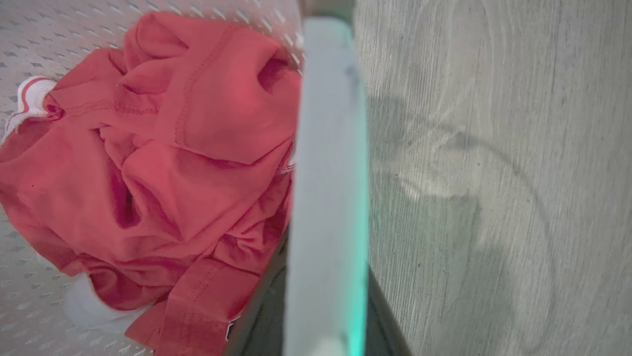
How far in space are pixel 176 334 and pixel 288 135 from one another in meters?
0.149

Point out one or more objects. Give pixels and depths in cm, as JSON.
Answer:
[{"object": "floor", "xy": [444, 197], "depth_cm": 20.4}]

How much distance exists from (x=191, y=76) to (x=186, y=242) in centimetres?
10.7

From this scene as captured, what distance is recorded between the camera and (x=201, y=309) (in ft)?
0.502

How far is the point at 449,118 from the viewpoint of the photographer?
199 millimetres

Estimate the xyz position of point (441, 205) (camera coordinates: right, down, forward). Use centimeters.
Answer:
(10.9, 2.5, 20.4)

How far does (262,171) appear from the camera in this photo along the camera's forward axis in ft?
0.468

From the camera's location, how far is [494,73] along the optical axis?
0.192 metres

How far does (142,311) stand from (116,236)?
0.066 meters

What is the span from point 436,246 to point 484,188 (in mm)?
62

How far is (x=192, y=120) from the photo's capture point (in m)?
0.123

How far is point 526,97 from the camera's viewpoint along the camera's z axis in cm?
19.0

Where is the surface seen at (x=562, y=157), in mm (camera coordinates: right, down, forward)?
(203, -15, 189)

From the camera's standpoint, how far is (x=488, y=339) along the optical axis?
205 mm

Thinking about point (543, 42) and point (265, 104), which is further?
point (543, 42)

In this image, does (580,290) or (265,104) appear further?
(580,290)

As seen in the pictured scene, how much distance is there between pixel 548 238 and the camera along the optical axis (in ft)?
0.637

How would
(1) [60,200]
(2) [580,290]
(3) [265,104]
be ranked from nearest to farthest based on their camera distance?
(3) [265,104], (1) [60,200], (2) [580,290]
